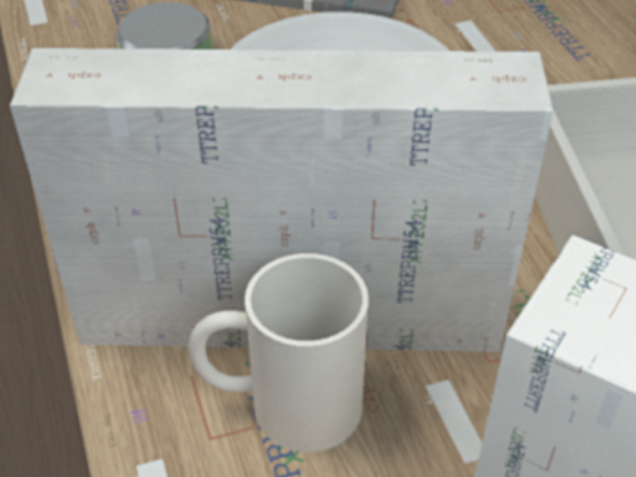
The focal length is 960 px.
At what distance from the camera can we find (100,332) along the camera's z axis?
2.116 ft

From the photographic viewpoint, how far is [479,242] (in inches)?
22.72

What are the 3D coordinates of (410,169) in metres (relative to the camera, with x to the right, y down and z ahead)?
(0.051, -0.038, 0.538)

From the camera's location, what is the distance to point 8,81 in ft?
7.32

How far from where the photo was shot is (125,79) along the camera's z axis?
0.53 metres

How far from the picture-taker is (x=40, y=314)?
1729 millimetres

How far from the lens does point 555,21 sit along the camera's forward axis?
93.6 centimetres

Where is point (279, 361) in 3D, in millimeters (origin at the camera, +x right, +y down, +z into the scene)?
(-21, 69, 535)

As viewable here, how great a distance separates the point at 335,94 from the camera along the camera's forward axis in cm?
51.7

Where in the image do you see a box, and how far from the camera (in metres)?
(588, 395), 0.390 metres

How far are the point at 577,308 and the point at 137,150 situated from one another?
25.7cm

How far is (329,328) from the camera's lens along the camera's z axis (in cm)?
60.8
